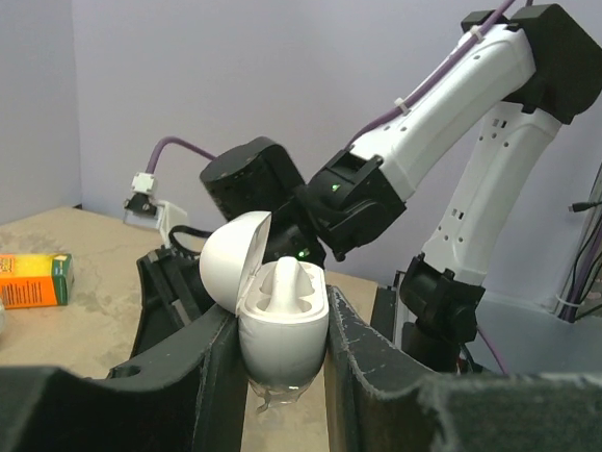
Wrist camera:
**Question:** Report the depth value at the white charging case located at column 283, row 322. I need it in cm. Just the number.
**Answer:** 9.7

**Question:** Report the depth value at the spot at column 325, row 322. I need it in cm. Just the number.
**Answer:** 10.4

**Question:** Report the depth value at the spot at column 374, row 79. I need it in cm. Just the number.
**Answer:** 70.1

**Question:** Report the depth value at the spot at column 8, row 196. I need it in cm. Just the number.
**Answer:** 76.9

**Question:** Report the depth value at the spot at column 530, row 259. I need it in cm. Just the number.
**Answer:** 71.8

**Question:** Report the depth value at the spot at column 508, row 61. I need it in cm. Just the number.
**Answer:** 35.7

